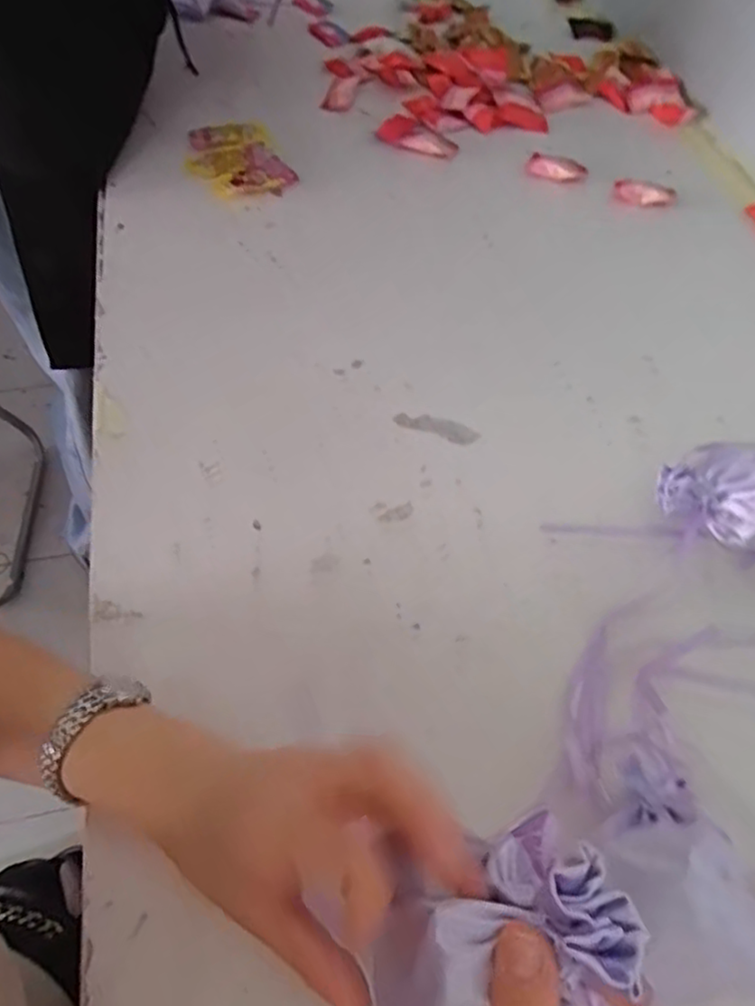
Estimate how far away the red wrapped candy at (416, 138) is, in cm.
76.9
